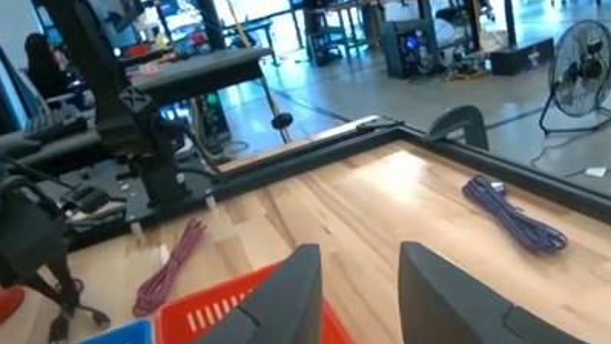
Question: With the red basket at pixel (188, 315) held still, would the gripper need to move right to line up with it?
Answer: no

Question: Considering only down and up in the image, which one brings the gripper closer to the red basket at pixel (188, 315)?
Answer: down

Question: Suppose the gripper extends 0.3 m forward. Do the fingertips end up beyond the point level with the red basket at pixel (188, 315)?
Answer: yes

